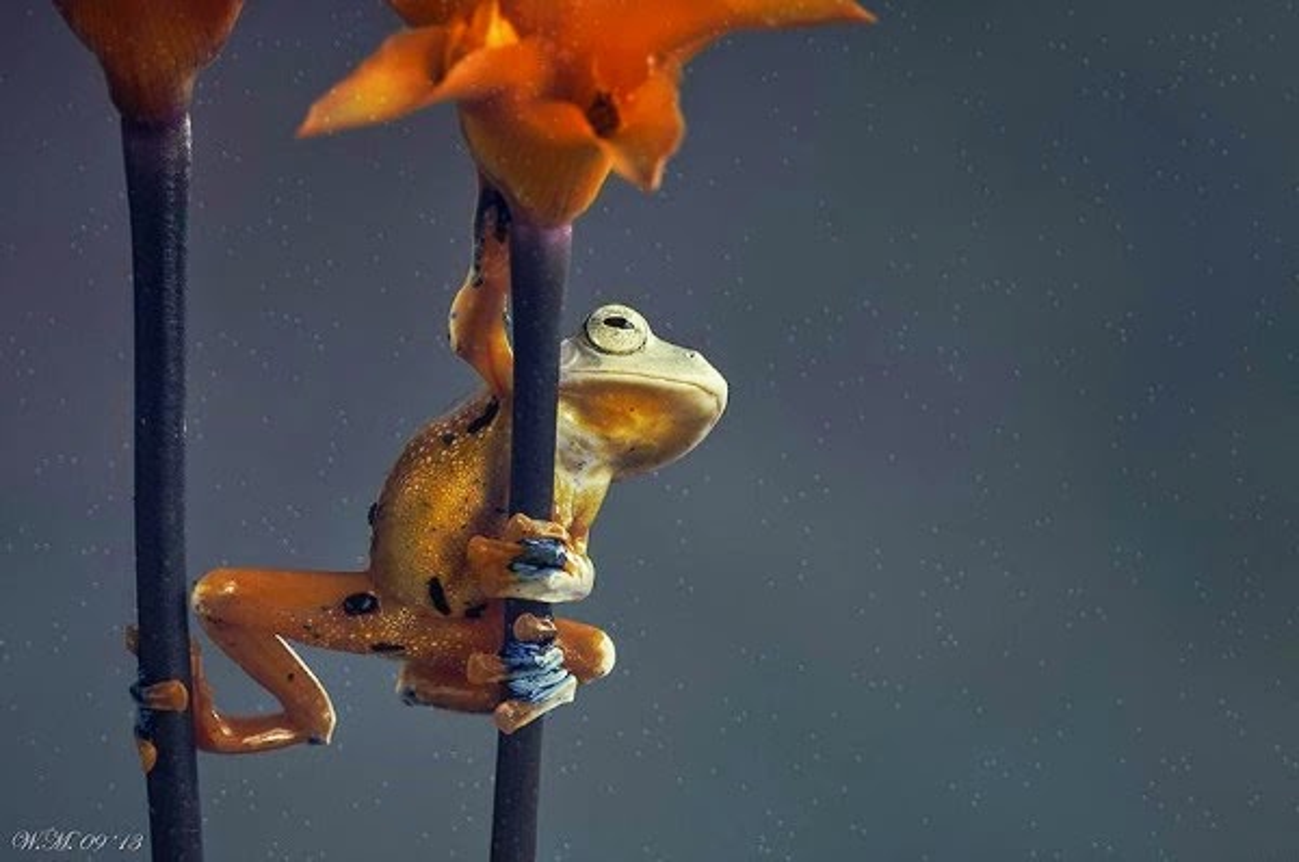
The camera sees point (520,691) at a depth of 0.324 meters.
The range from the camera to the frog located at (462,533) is 0.336 meters.
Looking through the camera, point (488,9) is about 0.295 meters away.
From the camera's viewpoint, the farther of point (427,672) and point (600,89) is point (427,672).
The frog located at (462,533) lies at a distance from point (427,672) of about 0.018 meters.
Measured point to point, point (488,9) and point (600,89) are 0.012 meters apart.
